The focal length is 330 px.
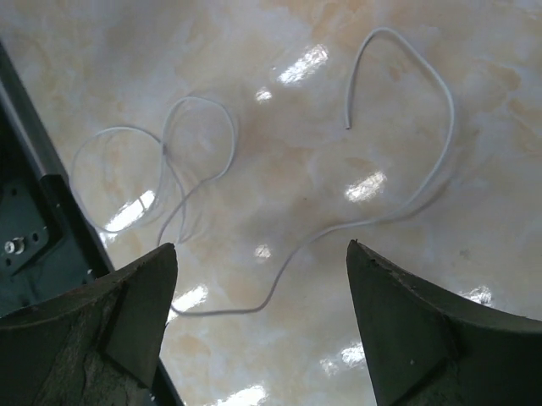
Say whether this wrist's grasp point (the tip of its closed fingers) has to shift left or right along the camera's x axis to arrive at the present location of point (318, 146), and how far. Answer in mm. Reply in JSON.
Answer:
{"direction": "right", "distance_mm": 28}

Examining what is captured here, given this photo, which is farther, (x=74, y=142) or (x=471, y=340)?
(x=74, y=142)

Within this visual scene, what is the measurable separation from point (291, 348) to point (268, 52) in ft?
0.539

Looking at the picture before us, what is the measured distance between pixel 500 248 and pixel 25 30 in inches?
13.51

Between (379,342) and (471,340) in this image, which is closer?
(471,340)

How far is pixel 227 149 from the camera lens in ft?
0.633

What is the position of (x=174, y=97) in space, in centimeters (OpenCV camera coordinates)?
(-5.9, -6.7, 20.4)

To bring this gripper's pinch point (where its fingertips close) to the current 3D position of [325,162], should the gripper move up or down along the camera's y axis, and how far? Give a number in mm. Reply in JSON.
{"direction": "up", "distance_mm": 42}

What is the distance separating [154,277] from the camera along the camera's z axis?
0.117 meters

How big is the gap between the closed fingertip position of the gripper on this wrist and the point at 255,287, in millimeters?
52

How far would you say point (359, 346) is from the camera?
0.565ft

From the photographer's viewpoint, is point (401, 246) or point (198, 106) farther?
point (198, 106)

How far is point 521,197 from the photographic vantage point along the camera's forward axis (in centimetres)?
14.1

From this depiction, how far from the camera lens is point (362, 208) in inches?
6.56

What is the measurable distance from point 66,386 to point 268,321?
134 mm

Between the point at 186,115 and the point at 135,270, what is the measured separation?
4.81 inches

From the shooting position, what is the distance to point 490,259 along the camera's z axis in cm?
14.7

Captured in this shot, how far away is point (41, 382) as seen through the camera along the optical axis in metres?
0.060

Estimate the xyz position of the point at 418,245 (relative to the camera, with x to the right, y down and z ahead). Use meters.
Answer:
(0.071, 0.019, 0.158)

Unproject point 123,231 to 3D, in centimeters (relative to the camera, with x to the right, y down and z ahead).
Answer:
(-10.2, 1.8, 22.8)

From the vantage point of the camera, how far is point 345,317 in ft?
0.571

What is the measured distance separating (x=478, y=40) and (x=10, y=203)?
324 mm

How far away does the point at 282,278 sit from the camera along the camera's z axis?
186 mm

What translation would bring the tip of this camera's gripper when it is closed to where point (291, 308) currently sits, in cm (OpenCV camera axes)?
(1.5, 3.7, 3.6)

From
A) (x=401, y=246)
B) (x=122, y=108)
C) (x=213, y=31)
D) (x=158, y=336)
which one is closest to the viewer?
(x=158, y=336)

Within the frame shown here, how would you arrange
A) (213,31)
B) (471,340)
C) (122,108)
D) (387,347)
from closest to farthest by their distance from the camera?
(471,340) < (387,347) < (213,31) < (122,108)

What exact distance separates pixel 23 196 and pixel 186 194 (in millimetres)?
144
